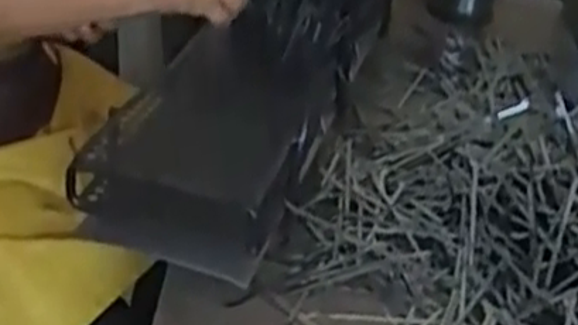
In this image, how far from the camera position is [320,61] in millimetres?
820

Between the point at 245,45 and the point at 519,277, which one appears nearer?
the point at 519,277

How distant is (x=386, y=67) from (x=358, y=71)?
75mm

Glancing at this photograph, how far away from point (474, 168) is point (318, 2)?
19.8cm

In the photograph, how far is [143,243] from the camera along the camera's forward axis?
2.463ft

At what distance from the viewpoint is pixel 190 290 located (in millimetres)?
711

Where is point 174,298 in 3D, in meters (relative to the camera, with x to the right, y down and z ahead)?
(-0.085, 0.101, 0.696)

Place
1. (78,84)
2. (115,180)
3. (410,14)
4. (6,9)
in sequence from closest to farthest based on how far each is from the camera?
(115,180) < (6,9) < (78,84) < (410,14)

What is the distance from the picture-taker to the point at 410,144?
895 millimetres

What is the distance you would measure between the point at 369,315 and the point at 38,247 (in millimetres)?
273

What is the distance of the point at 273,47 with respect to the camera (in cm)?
83.5

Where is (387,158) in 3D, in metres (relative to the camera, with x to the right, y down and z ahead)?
(0.091, -0.004, 0.875)

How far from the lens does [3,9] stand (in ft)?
2.519

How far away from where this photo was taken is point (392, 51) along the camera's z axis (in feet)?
3.574

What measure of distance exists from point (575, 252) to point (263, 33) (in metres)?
0.321

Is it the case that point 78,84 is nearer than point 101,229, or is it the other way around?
point 101,229

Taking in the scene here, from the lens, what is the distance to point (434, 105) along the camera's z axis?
958mm

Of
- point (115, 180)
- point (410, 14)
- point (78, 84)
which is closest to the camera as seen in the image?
point (115, 180)

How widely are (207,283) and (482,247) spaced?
22.8 centimetres

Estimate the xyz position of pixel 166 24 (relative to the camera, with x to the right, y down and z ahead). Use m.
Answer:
(-0.124, -0.139, 0.937)

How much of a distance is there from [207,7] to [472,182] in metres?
0.273

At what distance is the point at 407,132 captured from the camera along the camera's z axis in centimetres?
91.5

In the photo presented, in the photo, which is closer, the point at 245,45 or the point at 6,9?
the point at 6,9
